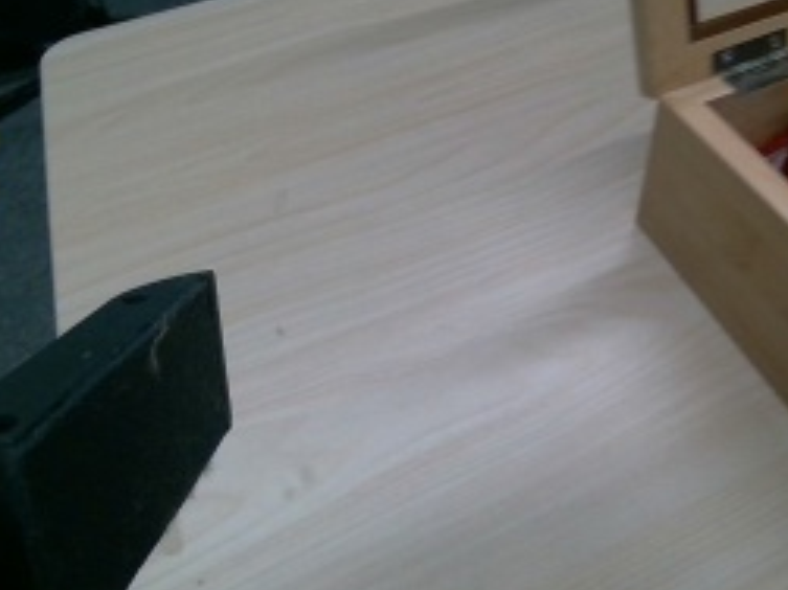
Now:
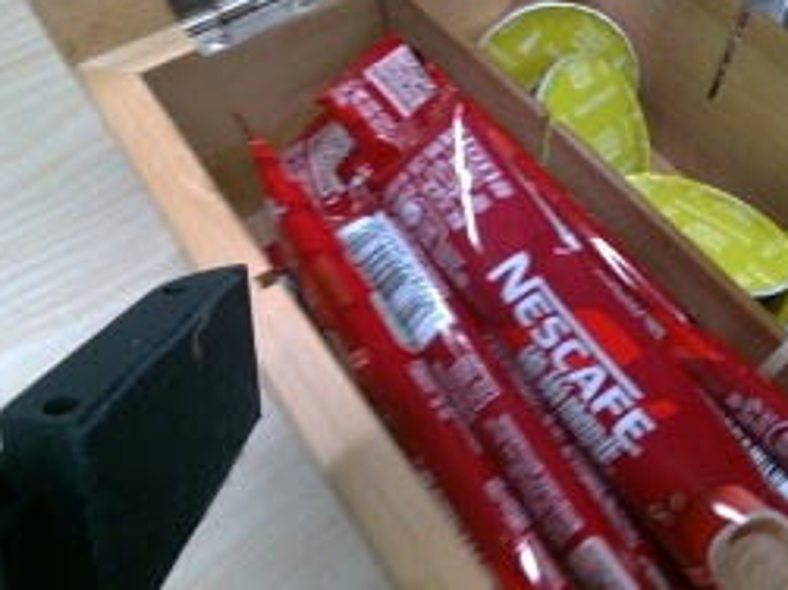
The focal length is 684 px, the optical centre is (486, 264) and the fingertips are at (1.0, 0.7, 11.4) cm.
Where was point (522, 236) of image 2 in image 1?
out of view
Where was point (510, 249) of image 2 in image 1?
out of view
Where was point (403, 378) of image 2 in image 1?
out of view
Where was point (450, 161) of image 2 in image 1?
out of view
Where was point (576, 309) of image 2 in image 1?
out of view
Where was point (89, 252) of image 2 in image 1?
[576, 221]
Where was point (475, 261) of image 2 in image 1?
out of view
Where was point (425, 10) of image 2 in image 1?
out of view
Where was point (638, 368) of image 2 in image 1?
out of view
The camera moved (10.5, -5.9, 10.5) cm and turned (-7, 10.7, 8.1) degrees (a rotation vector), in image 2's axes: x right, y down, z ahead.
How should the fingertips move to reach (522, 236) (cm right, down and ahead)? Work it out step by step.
In image 1: out of view, so can't triangulate
Estimated depth ≈ 12.6 cm
Right of the camera = (x - centre x) · depth / focal length = (522 - 486) · 12.6 / 684 = 0.7 cm
Down from the camera = (y - centre y) · depth / focal length = (236 - 264) · 12.6 / 684 = -0.5 cm
Offset = (right, down, depth) - fingertips = (0.7, -0.5, 12.6) - (1.0, 0.7, 11.4) = (-0.3, -1.2, 1.2) cm
Would the fingertips close on that exact spot? no
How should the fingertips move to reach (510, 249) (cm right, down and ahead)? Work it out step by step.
In image 1: out of view, so can't triangulate
Estimated depth ≈ 12.5 cm
Right of the camera = (x - centre x) · depth / focal length = (510 - 486) · 12.5 / 684 = 0.4 cm
Down from the camera = (y - centre y) · depth / focal length = (249 - 264) · 12.5 / 684 = -0.3 cm
Offset = (right, down, depth) - fingertips = (0.4, -0.3, 12.5) - (1.0, 0.7, 11.4) = (-0.6, -1.0, 1.1) cm
Would the fingertips close on that exact spot? maybe
